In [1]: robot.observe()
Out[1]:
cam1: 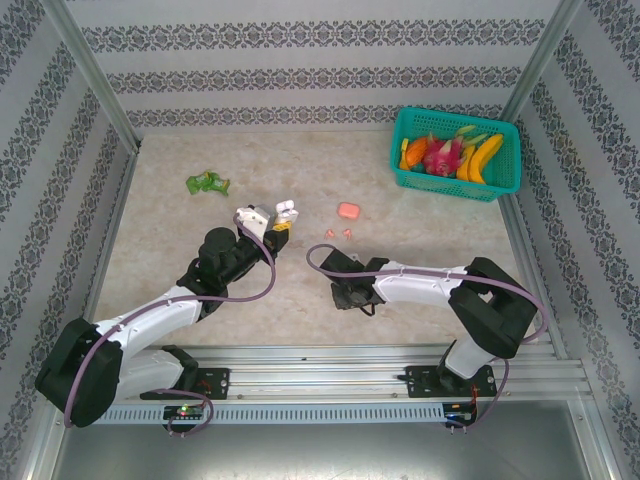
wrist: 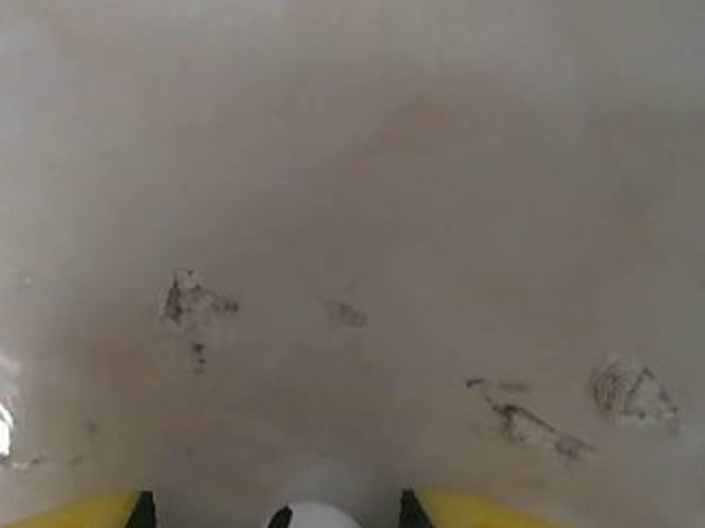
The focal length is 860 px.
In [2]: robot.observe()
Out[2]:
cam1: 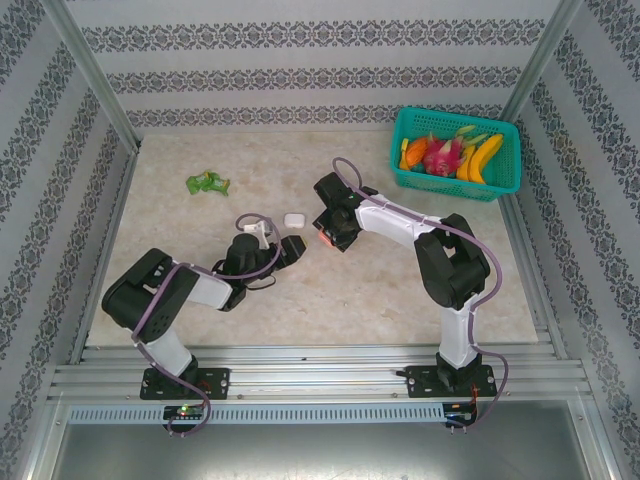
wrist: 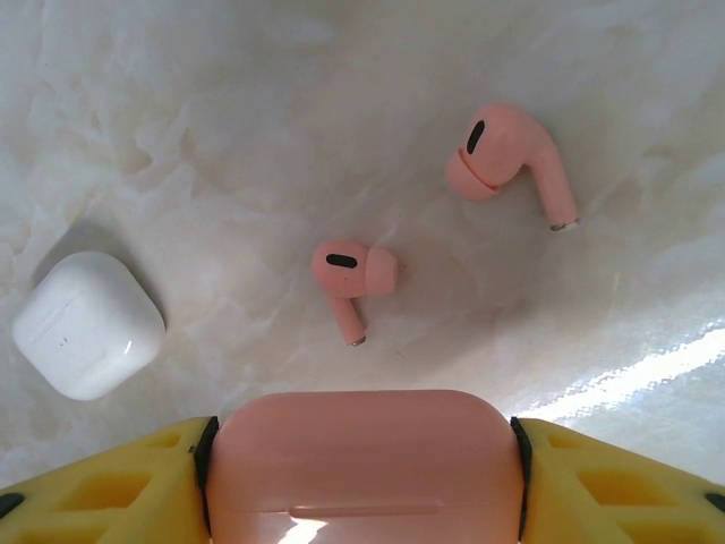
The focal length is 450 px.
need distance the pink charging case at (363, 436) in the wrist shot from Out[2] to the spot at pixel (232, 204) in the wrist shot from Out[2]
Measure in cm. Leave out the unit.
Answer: 8.5
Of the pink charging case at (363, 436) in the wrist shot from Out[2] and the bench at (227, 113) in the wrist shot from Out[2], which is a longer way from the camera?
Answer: bench
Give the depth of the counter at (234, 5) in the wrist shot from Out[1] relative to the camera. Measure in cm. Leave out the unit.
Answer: 8.3
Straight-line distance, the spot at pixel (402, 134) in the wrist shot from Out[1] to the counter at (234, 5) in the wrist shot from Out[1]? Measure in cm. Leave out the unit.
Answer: 2.1
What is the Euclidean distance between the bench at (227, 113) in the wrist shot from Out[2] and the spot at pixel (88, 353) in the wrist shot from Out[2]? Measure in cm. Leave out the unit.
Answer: 9.3
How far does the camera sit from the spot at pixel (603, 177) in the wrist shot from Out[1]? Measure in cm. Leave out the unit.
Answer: 8.9
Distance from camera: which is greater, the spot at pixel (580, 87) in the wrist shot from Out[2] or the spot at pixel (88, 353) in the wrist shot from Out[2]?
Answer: spot at pixel (88, 353) in the wrist shot from Out[2]
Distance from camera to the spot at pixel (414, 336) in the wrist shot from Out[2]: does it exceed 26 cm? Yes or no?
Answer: No
